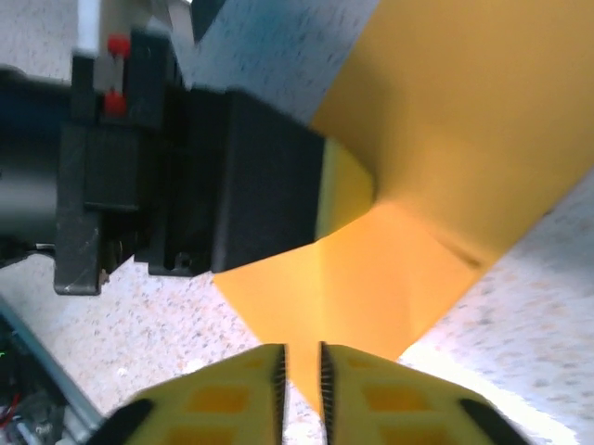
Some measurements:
camera range to the paper at (445, 120) - 137 mm.
camera range to the surface at (541, 252) - 123 mm.
camera range to the surface at (384, 196) - 153 mm.
camera range to the surface at (381, 72) - 148 mm.
camera range to the surface at (553, 28) - 116 mm.
camera range to the surface at (524, 160) - 124 mm.
distance camera to the surface at (212, 106) - 116 mm.
